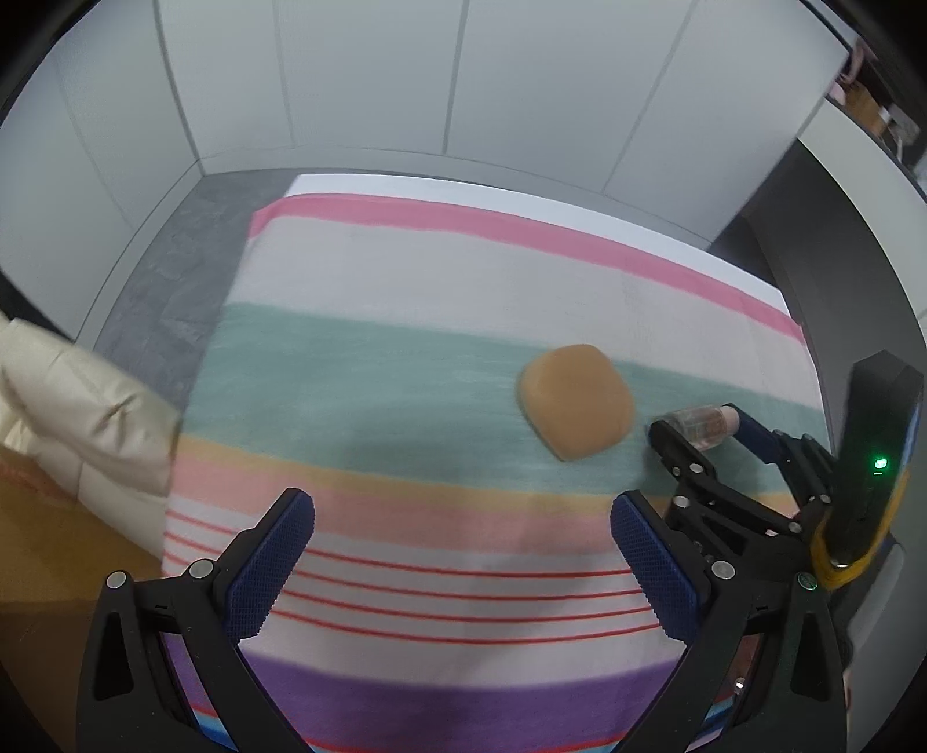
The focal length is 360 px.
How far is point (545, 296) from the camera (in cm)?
22.1
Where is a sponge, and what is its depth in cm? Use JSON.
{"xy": [576, 399], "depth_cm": 18.2}
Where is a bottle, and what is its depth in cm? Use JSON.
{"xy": [700, 427], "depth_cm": 16.9}
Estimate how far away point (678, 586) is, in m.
0.062
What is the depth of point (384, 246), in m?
0.219
